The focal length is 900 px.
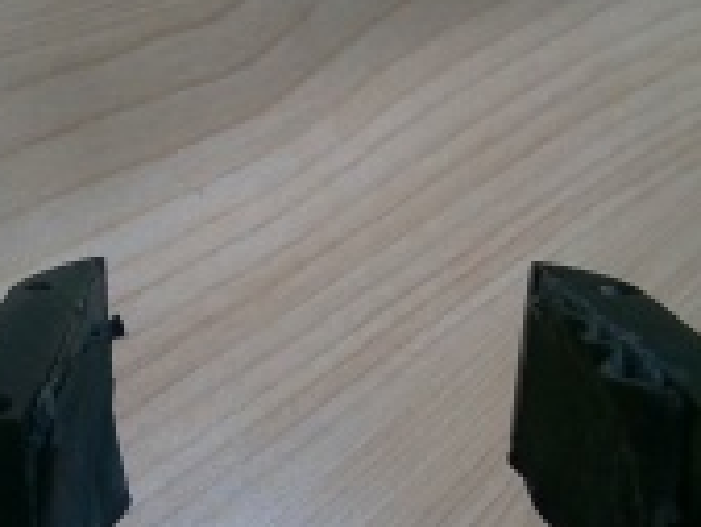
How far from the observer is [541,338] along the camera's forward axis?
100 mm

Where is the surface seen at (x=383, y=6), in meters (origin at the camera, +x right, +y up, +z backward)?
(0.006, 0.053, -0.193)

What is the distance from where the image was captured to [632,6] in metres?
0.250

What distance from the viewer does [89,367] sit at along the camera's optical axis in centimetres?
9.0

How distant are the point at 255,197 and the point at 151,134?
0.076 ft

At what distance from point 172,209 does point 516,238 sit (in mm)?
88

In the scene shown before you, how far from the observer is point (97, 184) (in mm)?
147

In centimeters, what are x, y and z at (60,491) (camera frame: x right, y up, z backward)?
(-2.6, -2.1, -7.8)

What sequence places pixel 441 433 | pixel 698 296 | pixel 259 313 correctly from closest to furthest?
pixel 259 313, pixel 441 433, pixel 698 296

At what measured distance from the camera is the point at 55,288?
0.313 feet

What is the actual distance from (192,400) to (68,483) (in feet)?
0.238

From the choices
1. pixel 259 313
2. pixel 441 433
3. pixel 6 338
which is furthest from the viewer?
pixel 441 433

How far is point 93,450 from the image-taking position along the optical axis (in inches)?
3.64

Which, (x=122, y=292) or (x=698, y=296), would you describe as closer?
(x=122, y=292)

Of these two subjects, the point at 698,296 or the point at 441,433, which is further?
the point at 698,296

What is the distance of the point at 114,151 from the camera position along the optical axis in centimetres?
14.9

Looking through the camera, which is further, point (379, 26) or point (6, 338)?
point (379, 26)

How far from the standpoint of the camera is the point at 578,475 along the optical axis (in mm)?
93

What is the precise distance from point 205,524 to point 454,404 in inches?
2.51

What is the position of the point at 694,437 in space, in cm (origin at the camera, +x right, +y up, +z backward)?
(2.8, -1.5, -7.9)

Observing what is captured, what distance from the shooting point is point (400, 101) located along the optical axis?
193 mm

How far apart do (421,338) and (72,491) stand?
0.114 meters

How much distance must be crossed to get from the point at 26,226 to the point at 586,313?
87mm
